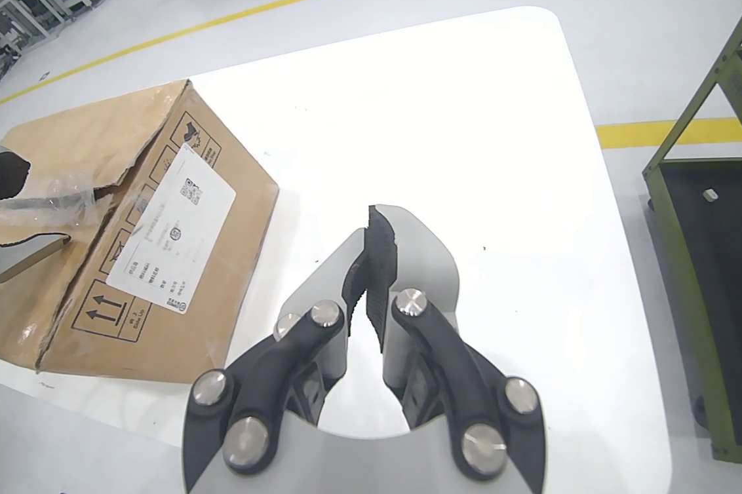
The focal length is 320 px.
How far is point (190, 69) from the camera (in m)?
1.989
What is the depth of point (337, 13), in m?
1.838
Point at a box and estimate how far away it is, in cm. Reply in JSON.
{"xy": [96, 131], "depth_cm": 27.5}
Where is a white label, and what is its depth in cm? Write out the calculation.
Pixel: (172, 223)
Endpoints: (144, 299), (205, 161)
Span in pixels = sqrt((205 - 144)^2 + (299 - 161)^2) = 151 px
True span: about 12.9 cm
Depth = focal length * true span / span in pixels = 320 * 12.9 / 151 = 27.3 cm
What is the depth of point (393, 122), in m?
0.407
